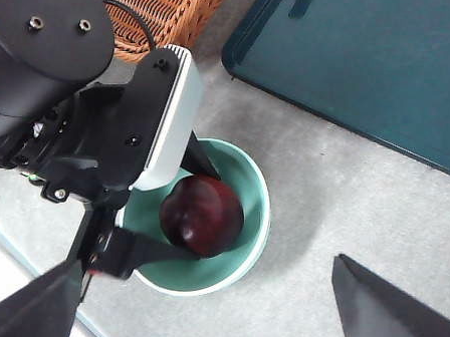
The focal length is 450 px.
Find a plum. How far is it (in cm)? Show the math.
Location: (201, 215)
Edge pixels: (165, 198), (240, 232)
Apparent size = √((240 - 165)² + (232 - 198)²) = 82 px
True size ≈ 5.9 cm
Distance from the camera = focal length × true size / apparent size = 450 × 5.9 / 82 = 32.4 cm
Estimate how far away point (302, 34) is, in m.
0.418
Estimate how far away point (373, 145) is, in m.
0.358
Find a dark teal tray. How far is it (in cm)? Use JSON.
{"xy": [389, 53], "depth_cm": 37.9}
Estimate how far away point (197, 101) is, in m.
0.239
